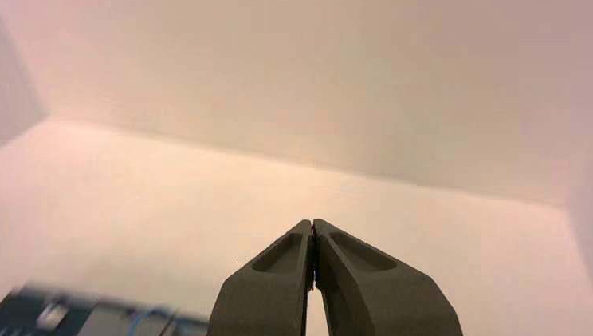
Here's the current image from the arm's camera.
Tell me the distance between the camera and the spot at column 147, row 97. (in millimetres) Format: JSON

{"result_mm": 702}

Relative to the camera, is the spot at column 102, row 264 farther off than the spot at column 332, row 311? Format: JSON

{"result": true}

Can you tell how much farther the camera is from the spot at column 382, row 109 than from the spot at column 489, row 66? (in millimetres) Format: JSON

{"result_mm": 84}

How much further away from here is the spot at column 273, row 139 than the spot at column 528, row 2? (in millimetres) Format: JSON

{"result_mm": 241}

